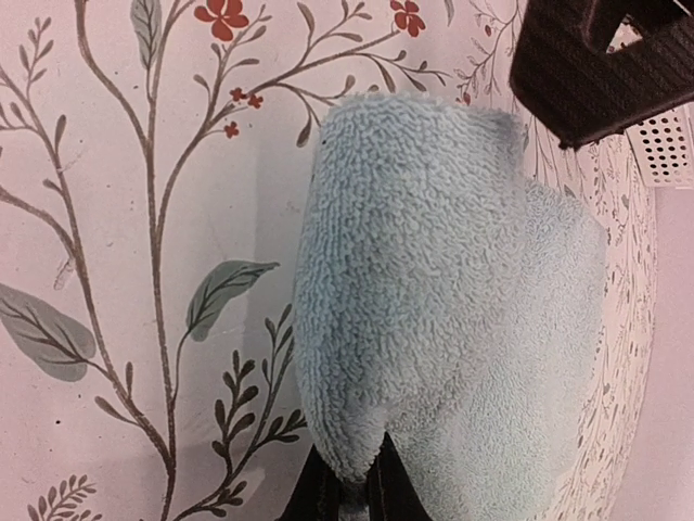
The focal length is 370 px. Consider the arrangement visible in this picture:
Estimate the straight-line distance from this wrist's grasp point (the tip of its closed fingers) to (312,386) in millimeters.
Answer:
34

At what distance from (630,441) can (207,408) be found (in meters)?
0.606

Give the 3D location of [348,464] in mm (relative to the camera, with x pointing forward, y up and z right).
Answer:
(71, -44, 0)

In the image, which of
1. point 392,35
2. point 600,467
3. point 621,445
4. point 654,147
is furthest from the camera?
point 621,445

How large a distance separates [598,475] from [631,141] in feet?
1.280

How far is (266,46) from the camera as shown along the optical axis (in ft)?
0.303

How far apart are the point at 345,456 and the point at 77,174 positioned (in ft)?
0.281

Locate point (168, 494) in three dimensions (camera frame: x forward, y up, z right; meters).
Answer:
(0.075, -0.062, -0.047)

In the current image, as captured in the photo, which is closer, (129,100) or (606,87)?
(606,87)

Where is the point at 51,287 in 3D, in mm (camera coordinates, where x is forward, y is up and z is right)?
(63, -6, -65)

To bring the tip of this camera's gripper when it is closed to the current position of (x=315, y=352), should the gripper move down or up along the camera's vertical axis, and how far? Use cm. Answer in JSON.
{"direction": "up", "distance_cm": 3.3}

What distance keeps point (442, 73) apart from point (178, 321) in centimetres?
13.2

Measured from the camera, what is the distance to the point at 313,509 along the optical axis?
5.9 cm

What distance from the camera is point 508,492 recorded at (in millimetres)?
148

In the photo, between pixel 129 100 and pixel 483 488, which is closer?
pixel 129 100

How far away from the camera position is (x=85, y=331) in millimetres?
67

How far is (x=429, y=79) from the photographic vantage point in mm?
131

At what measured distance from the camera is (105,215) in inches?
2.77

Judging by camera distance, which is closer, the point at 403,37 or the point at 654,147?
the point at 403,37

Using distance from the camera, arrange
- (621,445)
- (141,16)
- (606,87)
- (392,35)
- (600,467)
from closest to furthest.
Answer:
(606,87), (141,16), (392,35), (600,467), (621,445)

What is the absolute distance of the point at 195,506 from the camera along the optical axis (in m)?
0.079

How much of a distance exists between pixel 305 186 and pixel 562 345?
0.163 metres

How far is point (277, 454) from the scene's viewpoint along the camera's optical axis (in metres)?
0.093

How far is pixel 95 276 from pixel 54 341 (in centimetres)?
1.8

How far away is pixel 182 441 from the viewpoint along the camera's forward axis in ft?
0.258

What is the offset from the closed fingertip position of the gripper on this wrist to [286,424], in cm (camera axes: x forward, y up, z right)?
(0.2, 0.6, -1.9)

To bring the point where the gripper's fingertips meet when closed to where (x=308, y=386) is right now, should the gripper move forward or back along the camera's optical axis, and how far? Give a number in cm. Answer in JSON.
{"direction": "back", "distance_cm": 2.0}
